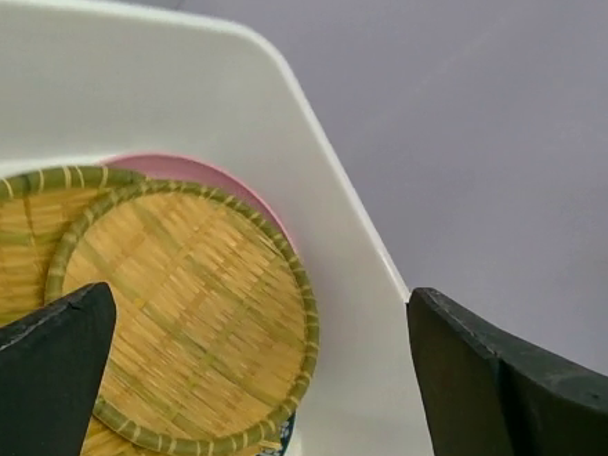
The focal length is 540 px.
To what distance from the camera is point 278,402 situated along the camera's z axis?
1.105ft

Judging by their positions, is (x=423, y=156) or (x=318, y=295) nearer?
(x=318, y=295)

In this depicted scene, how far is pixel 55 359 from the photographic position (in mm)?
108

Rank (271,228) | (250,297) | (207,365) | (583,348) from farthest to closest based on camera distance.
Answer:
(583,348) > (271,228) > (250,297) > (207,365)

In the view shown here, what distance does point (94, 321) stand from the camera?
132 mm

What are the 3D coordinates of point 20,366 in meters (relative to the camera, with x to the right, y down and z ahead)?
(-0.051, 0.025, 0.093)

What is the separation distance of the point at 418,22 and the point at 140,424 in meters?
0.381

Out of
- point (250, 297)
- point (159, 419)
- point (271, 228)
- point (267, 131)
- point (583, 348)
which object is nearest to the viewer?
point (159, 419)

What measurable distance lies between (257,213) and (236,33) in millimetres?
133

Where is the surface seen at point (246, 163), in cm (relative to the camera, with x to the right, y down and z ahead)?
(-4.7, -5.2, 44.4)

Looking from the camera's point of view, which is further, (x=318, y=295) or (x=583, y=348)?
(x=583, y=348)

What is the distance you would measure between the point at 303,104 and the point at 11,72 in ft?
0.647

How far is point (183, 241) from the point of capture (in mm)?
350

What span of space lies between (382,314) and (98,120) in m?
0.255

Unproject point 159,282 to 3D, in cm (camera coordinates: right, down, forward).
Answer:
(-8.9, 3.3, 32.8)

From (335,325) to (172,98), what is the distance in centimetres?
21.7

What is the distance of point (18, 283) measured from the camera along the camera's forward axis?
0.902 feet

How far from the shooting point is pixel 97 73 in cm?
36.0

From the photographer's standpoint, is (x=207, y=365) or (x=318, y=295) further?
(x=318, y=295)

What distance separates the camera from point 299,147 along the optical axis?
0.409 metres

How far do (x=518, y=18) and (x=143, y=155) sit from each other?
303mm

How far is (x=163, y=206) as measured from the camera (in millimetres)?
350

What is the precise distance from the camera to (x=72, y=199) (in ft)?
1.036
